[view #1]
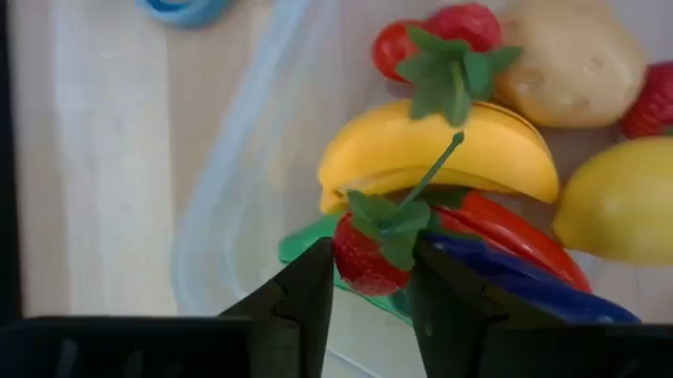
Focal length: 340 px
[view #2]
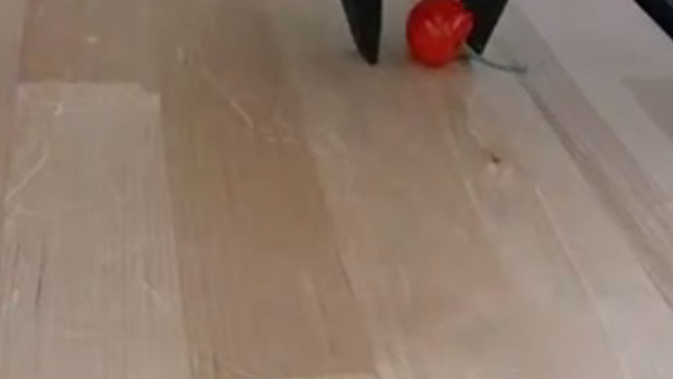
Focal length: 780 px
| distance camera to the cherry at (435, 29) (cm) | 31 |
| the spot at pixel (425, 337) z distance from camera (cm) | 20 |
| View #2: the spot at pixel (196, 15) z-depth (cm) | 31 |
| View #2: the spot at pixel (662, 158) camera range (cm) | 29 |
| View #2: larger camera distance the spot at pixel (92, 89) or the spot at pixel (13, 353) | spot at pixel (92, 89) |
